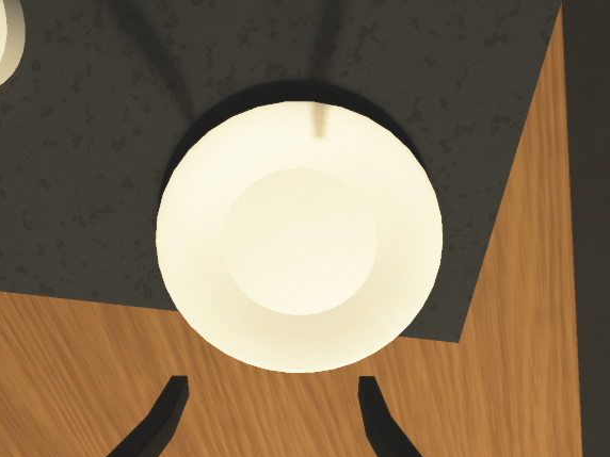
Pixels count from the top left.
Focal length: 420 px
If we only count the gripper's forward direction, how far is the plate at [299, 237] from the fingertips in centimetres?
14.2 cm

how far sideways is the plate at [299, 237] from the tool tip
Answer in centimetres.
right: 1.0 cm

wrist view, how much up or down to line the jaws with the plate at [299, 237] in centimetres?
up: 2.0 cm

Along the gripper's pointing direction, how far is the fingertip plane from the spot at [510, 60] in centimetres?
14.5 cm

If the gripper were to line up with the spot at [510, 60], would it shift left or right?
right

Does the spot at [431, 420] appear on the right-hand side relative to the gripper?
yes

